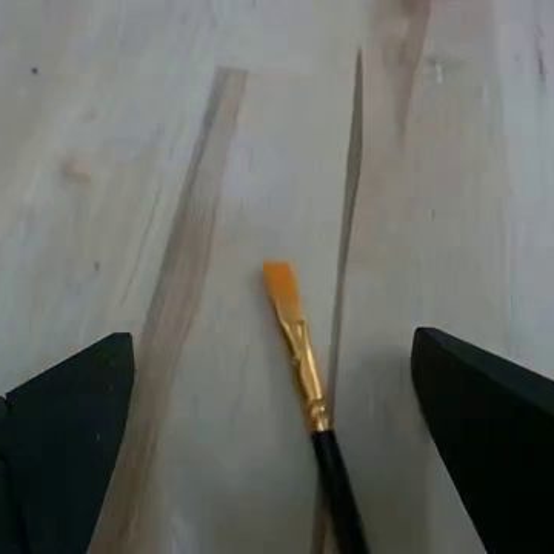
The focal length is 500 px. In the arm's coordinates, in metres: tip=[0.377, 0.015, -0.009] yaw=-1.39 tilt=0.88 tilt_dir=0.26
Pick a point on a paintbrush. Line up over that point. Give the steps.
Paintbrush: at (277, 271)
Going straight down, the gripper lands at: (283, 367)
Offset right in the image ≈ -0.001 m
Offset up in the image ≈ 0.025 m
Image right, in the arm's axes = (cos(yaw), sin(yaw)) = (cos(-1.39), sin(-1.39)) = (0.180, -0.984)
Image up, in the arm's axes = (-sin(yaw), cos(yaw)) = (0.984, 0.180)
Move = offset right × image right + offset up × image up = -0.001 × (0.180, -0.984) + 0.025 × (0.984, 0.180) = (0.024, 0.005) m
Target = tip + move = (0.377, 0.015) + (0.024, 0.005) = (0.401, 0.020) m
Length of the move = √(0.024² + 0.005²) = 0.025 m
Lined up before moving (within 0.02 m)? 0.025 ≥ 0.02, so no
